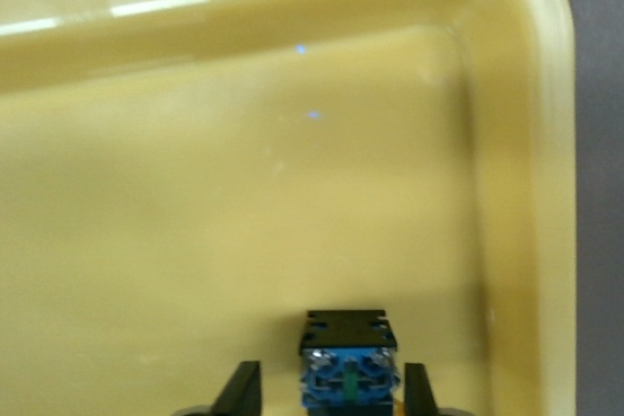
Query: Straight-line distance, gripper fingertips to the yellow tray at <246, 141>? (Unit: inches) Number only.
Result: 3.8
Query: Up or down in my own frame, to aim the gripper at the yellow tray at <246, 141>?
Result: up
